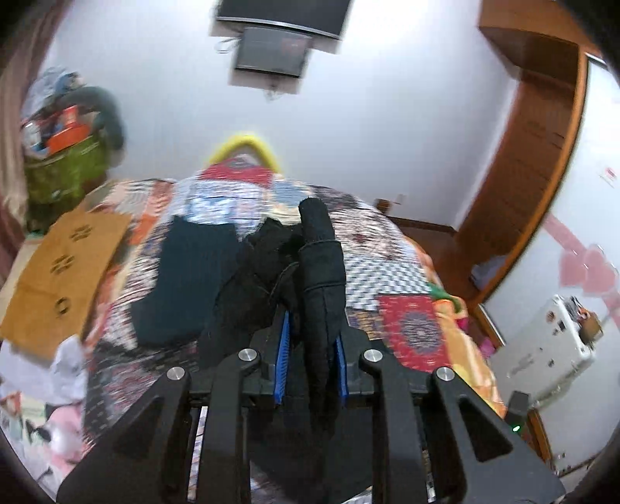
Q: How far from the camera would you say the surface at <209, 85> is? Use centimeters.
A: Roughly 106.0 cm.
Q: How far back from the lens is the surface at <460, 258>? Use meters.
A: 1.901 m, roughly.
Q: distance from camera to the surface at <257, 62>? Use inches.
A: Maybe 39.0 in.
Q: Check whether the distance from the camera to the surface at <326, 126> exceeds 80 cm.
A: Yep.
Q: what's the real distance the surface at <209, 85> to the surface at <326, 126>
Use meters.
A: Approximately 0.789 m.
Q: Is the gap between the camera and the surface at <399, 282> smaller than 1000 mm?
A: Yep.
